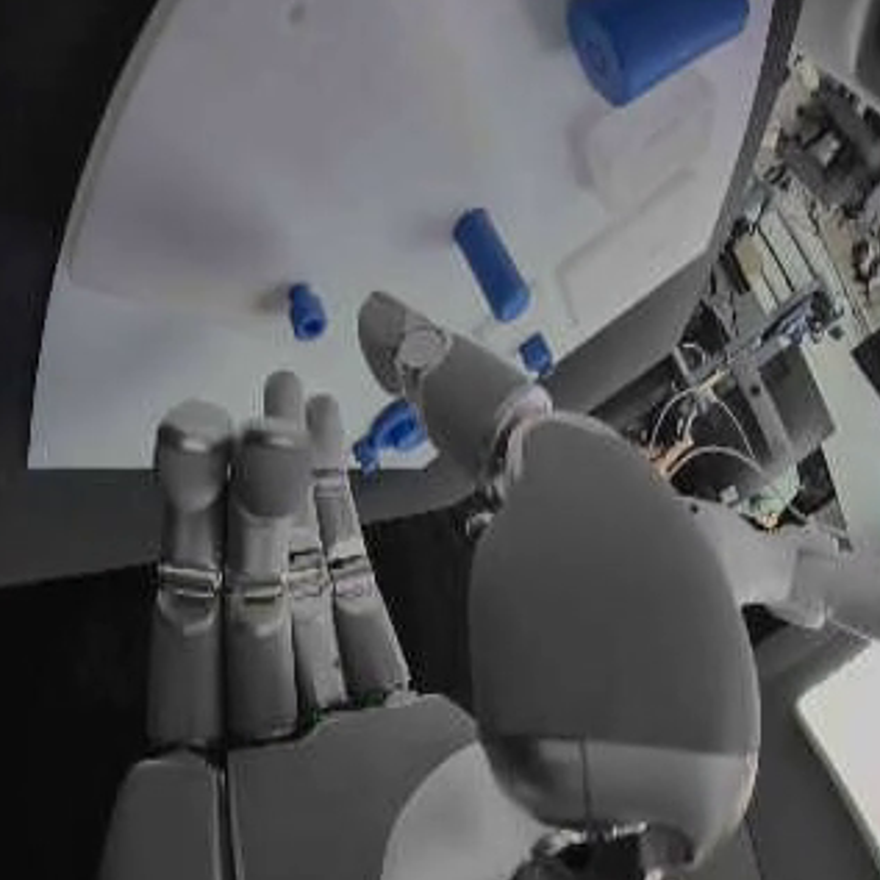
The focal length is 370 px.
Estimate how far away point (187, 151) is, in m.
0.07
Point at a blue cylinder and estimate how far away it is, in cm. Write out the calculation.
Pixel: (495, 270)
Opposite edges: (464, 217), (518, 314)
Span in the image = √((518 - 464)² + (314 - 217)²) = 111 px
Actual span ≈ 4.0 cm
Distance = focal length · actual span / span in the image = 370 · 4.0 / 111 = 13.3 cm
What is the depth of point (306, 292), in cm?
13.0
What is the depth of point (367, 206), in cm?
12.1
